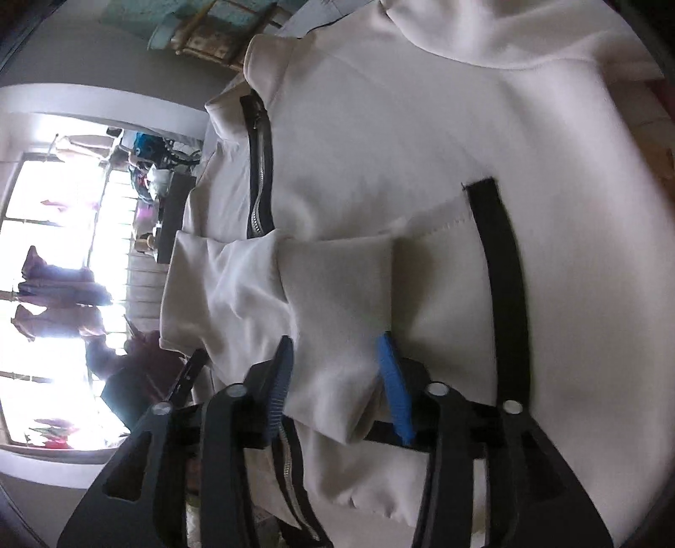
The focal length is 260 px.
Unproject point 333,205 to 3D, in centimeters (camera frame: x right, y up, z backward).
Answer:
(-0.2, 4.7, -15.8)

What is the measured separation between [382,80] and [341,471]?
25.3cm

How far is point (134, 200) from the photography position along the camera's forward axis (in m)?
2.054

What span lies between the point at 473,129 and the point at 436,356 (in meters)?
0.103

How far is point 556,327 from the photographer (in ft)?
0.221

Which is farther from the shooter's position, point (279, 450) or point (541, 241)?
point (279, 450)

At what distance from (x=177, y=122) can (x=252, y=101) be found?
1.650 m

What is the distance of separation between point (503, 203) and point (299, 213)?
0.436ft

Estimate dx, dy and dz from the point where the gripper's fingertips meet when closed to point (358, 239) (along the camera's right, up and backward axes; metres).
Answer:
(0.010, 0.058, -0.008)

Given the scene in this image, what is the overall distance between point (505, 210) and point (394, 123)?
0.268ft

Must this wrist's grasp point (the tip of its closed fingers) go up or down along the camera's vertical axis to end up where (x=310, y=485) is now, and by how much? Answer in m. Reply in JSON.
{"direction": "down", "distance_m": 0.114}

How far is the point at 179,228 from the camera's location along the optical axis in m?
1.347

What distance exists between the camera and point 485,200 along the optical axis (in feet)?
0.310

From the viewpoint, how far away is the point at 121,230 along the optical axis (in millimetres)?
1965

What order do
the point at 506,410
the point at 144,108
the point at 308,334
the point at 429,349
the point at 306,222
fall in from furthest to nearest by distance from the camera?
the point at 144,108
the point at 306,222
the point at 308,334
the point at 429,349
the point at 506,410

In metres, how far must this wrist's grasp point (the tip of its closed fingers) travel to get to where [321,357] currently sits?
0.013

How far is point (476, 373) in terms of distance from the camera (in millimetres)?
91

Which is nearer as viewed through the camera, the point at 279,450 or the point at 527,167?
the point at 527,167

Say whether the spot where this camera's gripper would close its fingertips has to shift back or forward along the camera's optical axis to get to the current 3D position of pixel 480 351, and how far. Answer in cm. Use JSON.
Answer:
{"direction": "back", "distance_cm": 3.8}

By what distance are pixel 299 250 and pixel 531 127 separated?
0.138m

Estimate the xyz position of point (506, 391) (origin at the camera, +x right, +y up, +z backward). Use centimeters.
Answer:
(6.7, -4.4, -8.1)

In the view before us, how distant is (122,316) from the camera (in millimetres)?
1922

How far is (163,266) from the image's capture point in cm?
228.8

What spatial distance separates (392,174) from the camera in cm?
12.9

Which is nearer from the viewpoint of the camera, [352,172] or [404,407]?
[404,407]

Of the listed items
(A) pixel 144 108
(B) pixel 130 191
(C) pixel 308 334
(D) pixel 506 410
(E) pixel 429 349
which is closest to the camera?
(D) pixel 506 410

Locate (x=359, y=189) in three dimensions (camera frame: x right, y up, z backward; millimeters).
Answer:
(13, 52, -145)
